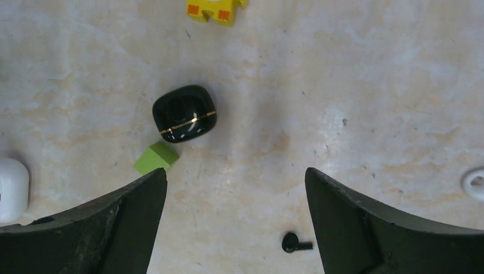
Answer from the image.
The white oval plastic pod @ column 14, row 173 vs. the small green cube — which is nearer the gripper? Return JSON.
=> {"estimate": "small green cube"}
